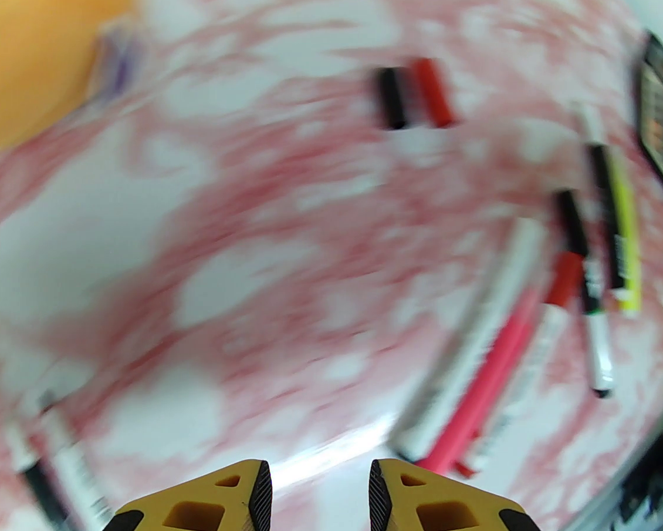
Out of the point at (34, 315) and the red cap located at (433, 91), the one further from the camera is the red cap located at (433, 91).
Seen from the camera, the point at (293, 212) lies at a depth of 174 mm.
From the point at (335, 276) to the red cap located at (433, 91) it is 108 mm.
In camera coordinates, the point at (449, 367) has a depth of 190 mm.
